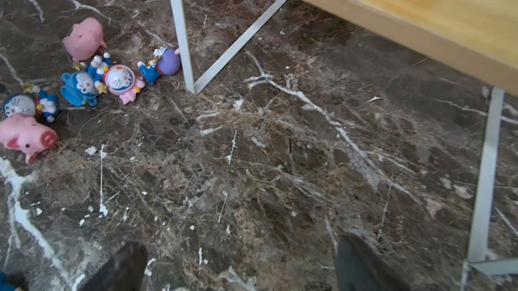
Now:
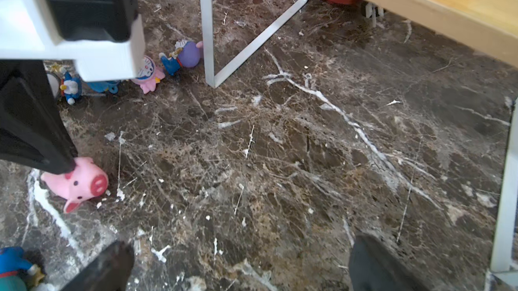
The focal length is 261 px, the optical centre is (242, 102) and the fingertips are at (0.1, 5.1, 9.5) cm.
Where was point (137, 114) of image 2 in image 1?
[118, 126]
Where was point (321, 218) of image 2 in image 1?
[304, 220]
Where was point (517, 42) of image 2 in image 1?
[474, 53]
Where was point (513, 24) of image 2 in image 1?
[470, 35]
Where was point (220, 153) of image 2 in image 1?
[203, 161]
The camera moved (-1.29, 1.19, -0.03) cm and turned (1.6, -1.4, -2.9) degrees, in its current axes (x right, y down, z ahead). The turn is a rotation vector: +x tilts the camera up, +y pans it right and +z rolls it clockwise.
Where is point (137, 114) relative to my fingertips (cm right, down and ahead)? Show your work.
In image 1: (118, 126)
Lens distortion: small
Without the rotation = (118, 126) rotated by (-1.6, 1.4, 2.9) degrees = (124, 127)
Parallax in x = 124 - 137 = -13 px
Pixels from centre = 124 - 242 = -118 px
Depth = (focal length * move right - pixels from centre * move ahead) / parallax = (261 * (-1.29) - (-118) * (-0.03)) / (-13) = (-336.69 - 3.54) / (-13) = -340.23 / (-13) = 26.2 cm
Right of the camera = (x - centre x) * depth / focal length = (137 - 242) * 26.2 / 261 = -10.5 cm
Down from the camera = (y - centre y) * depth / focal length = (114 - 102) * 26.2 / 261 = 1.2 cm
From the fingertips = (right, down, depth) - fingertips = (-10.5, 1.2, 26.2) - (0.1, 5.1, 9.5) = (-10.6, -3.9, 16.7) cm
Is that point where the fingertips would close? no
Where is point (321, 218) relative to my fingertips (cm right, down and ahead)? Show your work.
In image 1: (304, 220)
Lens distortion: small
Without the rotation = (304, 220) rotated by (-1.6, 1.4, 2.9) degrees = (305, 233)
Parallax in x = 305 - 321 = -16 px
Pixels from centre = 305 - 242 = 63 px
Depth = (focal length * move right - pixels from centre * move ahead) / parallax = (261 * (-1.29) - 63 * (-0.03)) / (-16) = (-336.69 - (-1.89)) / (-16) = -334.8 / (-16) = 20.9 cm
Right of the camera ~ 6.3 cm
Down from the camera ~ 8.7 cm
From the fingertips = (right, down, depth) - fingertips = (6.3, 8.7, 20.9) - (0.1, 5.1, 9.5) = (6.2, 3.6, 11.4) cm
Is that point where the fingertips would close? no
